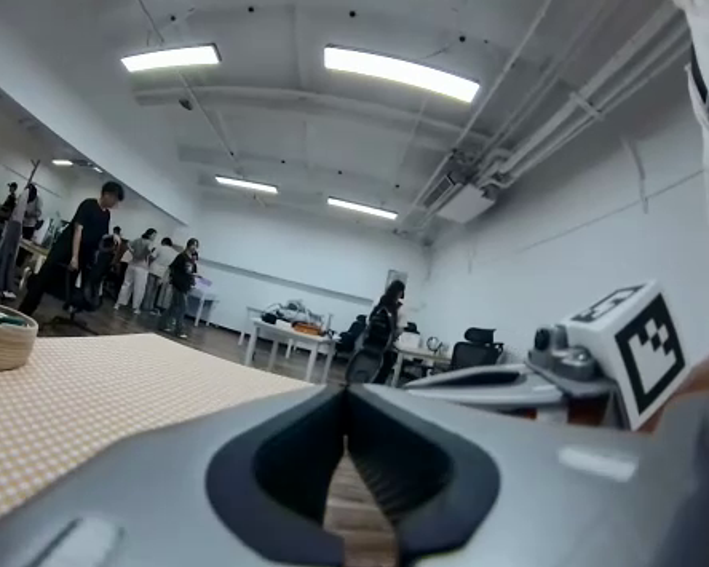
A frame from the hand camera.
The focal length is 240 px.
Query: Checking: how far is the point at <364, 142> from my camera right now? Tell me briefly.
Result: I'd estimate 10.2 ft.
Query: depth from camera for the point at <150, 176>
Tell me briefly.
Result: I'd estimate 10.4 ft.
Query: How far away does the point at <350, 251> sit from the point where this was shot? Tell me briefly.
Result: The depth is 17.0 ft.
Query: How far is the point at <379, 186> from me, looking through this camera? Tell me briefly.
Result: I'd estimate 13.5 ft.
